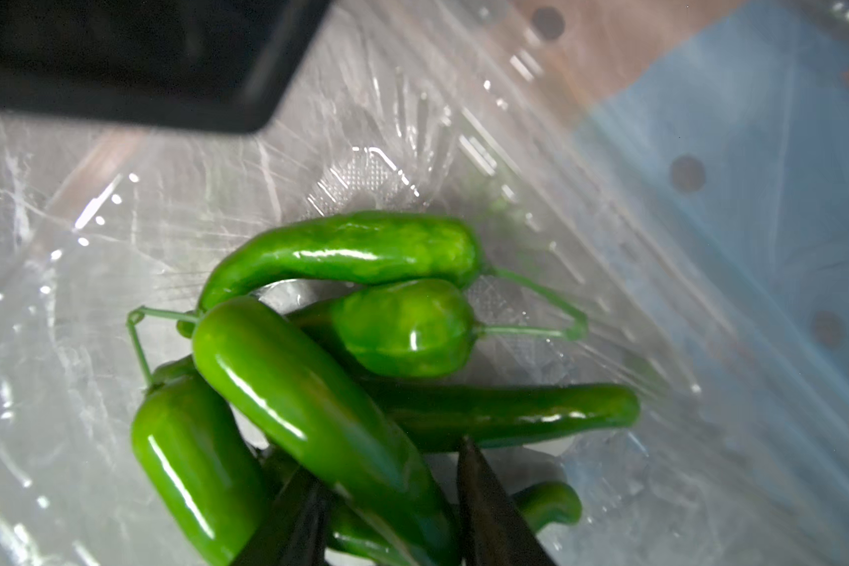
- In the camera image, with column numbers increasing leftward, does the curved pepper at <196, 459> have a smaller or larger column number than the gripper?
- larger
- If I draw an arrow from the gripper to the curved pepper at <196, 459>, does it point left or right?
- left
